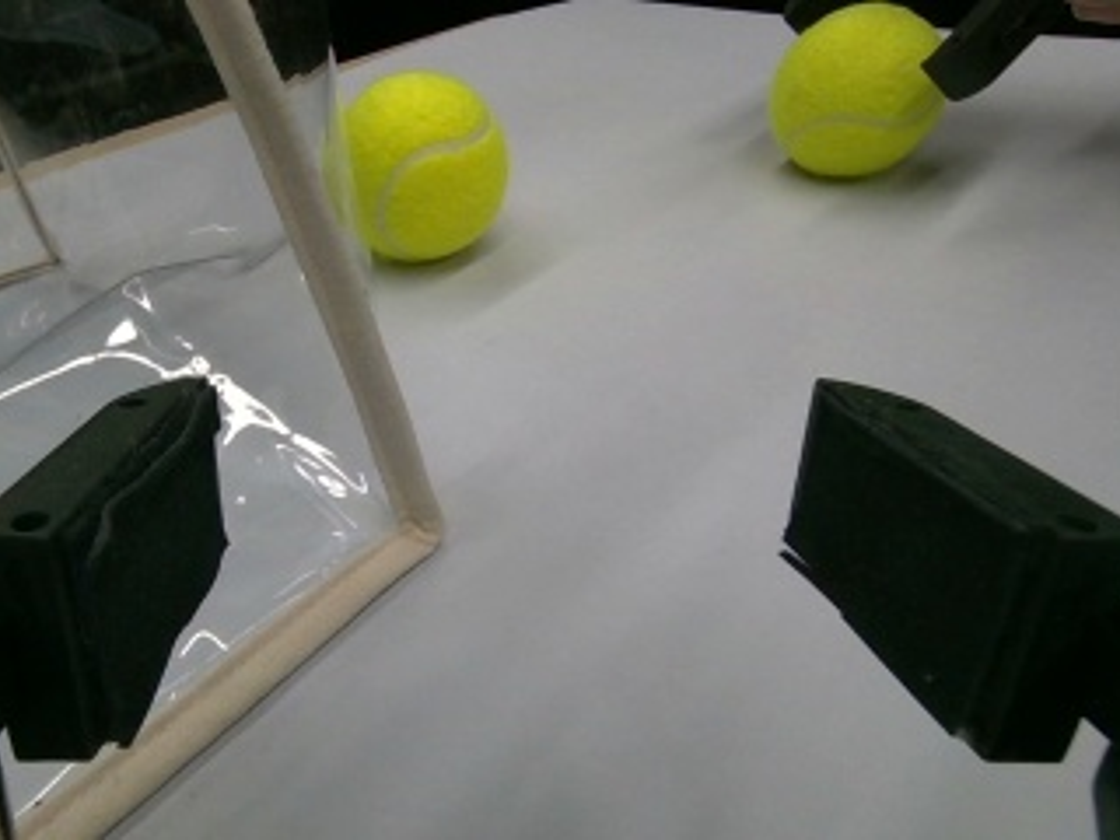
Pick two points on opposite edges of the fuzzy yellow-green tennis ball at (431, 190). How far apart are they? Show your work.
Real span ≈ 6.1 cm
Edge pixels: (416, 75), (440, 256)
Span in the image = √((440 - 416)² + (256 - 75)²) = 183 px
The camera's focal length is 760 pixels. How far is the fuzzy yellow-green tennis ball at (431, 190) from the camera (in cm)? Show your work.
Depth = focal length · real span / span in the image = 760 · 6.1 / 183 = 25.3 cm
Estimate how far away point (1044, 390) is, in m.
0.21
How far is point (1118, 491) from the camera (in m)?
0.18
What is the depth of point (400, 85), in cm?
25.8
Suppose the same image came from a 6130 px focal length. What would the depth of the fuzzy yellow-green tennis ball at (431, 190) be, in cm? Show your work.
Depth = focal length · real span / span in the image = 6130 · 6.1 / 183 = 204.3 cm
